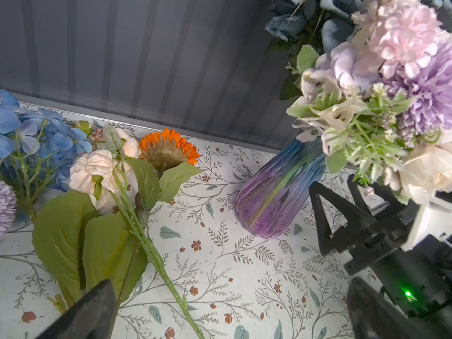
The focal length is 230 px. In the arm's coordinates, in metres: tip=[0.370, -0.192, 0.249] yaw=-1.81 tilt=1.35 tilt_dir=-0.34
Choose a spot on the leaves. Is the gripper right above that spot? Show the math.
Leaves: pixel (58, 238)
Spot straight below the gripper: below the image
Offset right in the image ≈ -0.116 m
Offset up in the image ≈ 0.101 m
Image right, in the arm's axes = (cos(yaw), sin(yaw)) = (cos(-1.81), sin(-1.81)) = (-0.237, -0.972)
Image up, in the arm's axes = (-sin(yaw), cos(yaw)) = (0.972, -0.237)
Move = offset right × image right + offset up × image up = -0.116 × (-0.237, -0.972) + 0.101 × (0.972, -0.237) = (0.126, 0.089) m
New position = tip + move = (0.370, -0.192) + (0.126, 0.089) = (0.496, -0.103) m
Distance to move = √(0.126² + 0.089²) = 0.154 m
Lined up (within 0.02 m)? 0.154 ≥ 0.02, so no
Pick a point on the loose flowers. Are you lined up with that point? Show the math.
Loose flowers: pixel (97, 172)
Spot straight below the gripper: below the image
Offset right in the image ≈ -0.110 m
Offset up in the image ≈ 0.182 m
Image right, in the arm's axes = (cos(yaw), sin(yaw)) = (cos(-1.81), sin(-1.81)) = (-0.237, -0.972)
Image up, in the arm's axes = (-sin(yaw), cos(yaw)) = (0.972, -0.237)
Move = offset right × image right + offset up × image up = -0.110 × (-0.237, -0.972) + 0.182 × (0.972, -0.237) = (0.203, 0.064) m
New position = tip + move = (0.370, -0.192) + (0.203, 0.064) = (0.573, -0.128) m
Distance to move = √(0.203² + 0.064²) = 0.213 m
Lined up (within 0.02 m)? 0.213 ≥ 0.02, so no
